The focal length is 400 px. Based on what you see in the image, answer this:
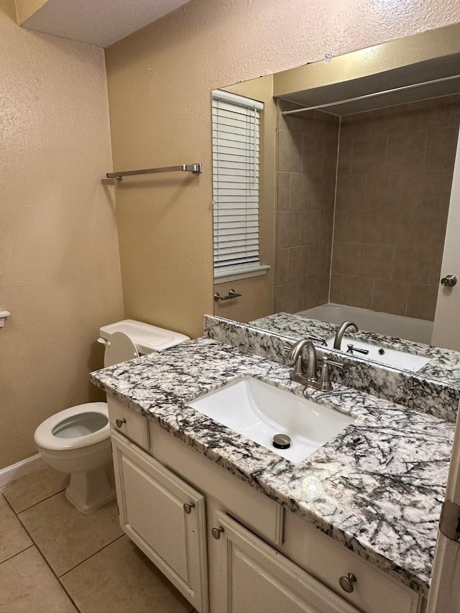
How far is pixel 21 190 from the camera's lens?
1.89 meters

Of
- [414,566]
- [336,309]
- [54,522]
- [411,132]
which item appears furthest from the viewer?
[54,522]

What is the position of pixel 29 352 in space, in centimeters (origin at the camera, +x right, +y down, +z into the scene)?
(-103, 24, 206)

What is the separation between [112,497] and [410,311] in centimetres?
165

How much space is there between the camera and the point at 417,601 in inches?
28.0

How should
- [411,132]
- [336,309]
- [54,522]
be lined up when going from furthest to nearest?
1. [54,522]
2. [336,309]
3. [411,132]

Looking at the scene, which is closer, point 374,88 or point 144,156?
point 374,88

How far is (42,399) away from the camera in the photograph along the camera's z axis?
2.15m

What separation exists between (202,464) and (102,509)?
3.66ft

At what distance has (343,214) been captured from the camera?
133 centimetres

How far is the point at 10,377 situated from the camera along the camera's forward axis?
2.02 m

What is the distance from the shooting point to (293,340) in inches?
59.1

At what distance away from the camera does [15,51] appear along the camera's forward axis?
5.79ft

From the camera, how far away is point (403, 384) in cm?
120

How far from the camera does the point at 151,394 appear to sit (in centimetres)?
130

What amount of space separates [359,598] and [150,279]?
166cm

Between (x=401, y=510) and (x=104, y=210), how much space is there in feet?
6.48

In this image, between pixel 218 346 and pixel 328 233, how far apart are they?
69 centimetres

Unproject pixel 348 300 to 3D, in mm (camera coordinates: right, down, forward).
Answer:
(409, -20, 1382)

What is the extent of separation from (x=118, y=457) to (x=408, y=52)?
1.60 meters

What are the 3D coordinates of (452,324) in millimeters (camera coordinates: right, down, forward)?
(647, 52, 1161)

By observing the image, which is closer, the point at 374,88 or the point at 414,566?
the point at 414,566

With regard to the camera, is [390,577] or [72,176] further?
[72,176]
